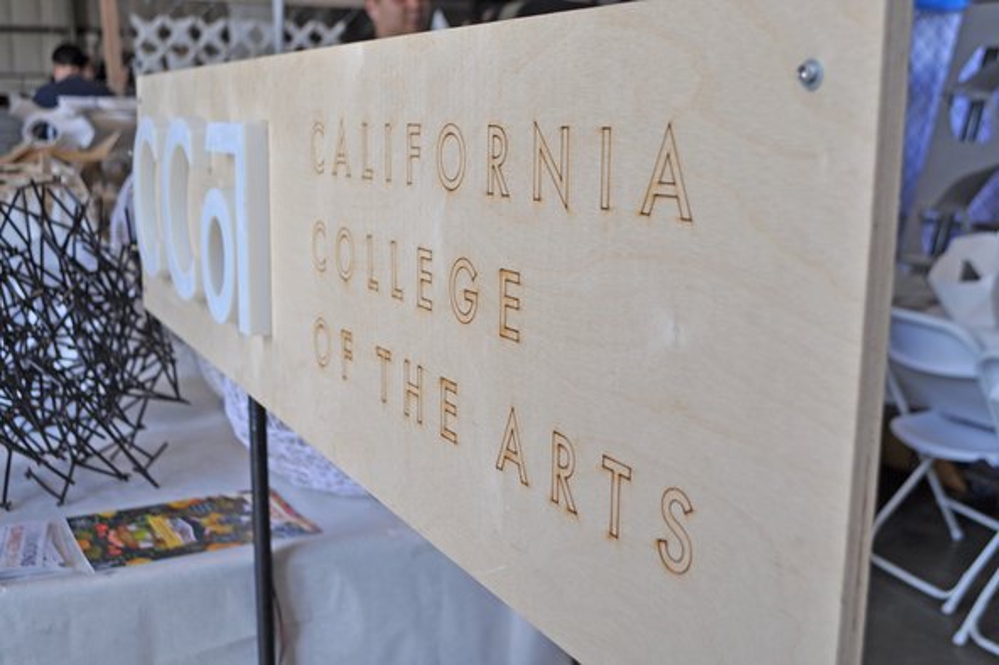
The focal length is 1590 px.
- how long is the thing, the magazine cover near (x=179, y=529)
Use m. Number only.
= 0.25
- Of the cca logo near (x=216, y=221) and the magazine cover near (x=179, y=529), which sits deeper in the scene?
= magazine cover
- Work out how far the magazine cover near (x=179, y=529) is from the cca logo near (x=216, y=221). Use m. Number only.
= 0.39
